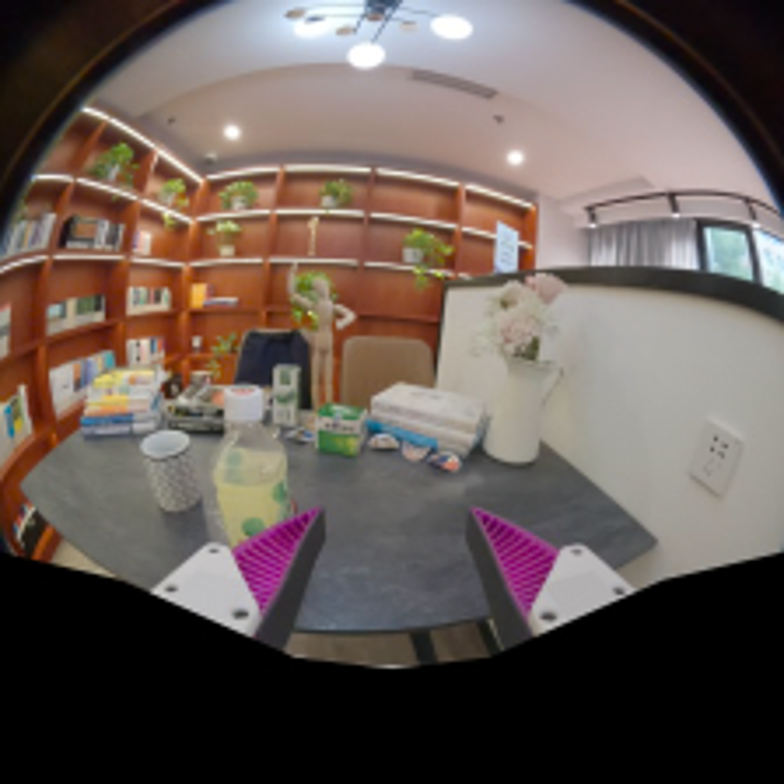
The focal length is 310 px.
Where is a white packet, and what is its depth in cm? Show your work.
Pixel: (428, 418)
Opposite edges: (371, 402), (480, 429)
Size in the image = sqrt((480 - 371)^2 + (429 - 402)^2) = 112 px
Real size ≈ 24.0 cm
Distance from the camera = focal length * real size / size in the image = 310 * 24.0 / 112 = 66.4 cm
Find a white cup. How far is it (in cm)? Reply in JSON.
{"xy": [169, 467], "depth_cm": 30.7}
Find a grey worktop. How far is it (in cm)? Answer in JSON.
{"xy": [393, 533], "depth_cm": 37.3}
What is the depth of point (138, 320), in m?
1.725
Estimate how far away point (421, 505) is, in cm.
43.9
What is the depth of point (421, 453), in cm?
59.7
